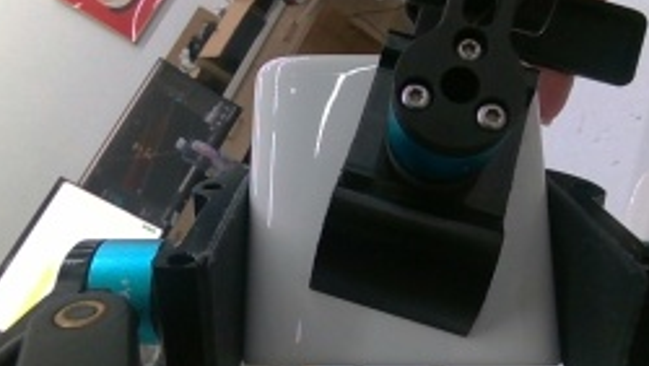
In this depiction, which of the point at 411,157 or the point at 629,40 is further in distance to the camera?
the point at 629,40

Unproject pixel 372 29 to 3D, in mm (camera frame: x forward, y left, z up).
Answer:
(2931, -252, 788)

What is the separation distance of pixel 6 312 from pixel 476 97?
187.5 cm

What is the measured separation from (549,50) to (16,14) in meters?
3.16

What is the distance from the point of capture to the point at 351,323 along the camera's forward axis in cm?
8.2

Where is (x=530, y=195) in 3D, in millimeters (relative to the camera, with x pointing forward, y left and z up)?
(86, -32, -2)

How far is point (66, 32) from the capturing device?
9.274ft

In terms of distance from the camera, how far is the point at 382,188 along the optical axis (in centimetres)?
7.3

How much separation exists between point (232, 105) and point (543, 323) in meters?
1.96

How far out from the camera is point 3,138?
268.0 centimetres

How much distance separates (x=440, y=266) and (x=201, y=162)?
1.71m

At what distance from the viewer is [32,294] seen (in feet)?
5.46

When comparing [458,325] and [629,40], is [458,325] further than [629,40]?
No

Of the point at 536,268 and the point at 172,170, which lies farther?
the point at 172,170

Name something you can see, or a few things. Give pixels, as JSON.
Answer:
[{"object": "charger", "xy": [294, 208]}]

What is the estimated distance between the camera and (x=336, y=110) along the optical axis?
0.294 feet

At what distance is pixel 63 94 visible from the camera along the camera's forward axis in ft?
9.12

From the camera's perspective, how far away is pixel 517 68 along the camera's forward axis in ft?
0.21
